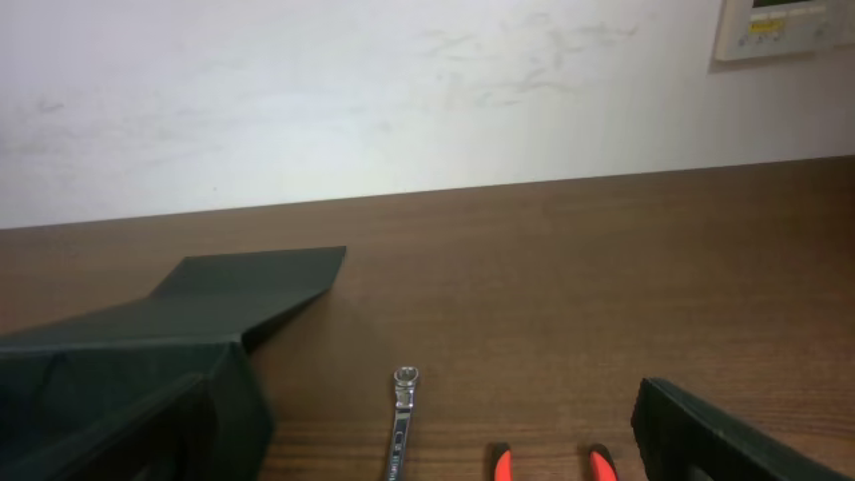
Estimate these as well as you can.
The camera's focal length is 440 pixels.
**Lateral offset, tool tip to the chrome wrench?**
1.5 centimetres to the left

**Distance the end effector must still advance to come level with the chrome wrench?**
about 17.9 centimetres

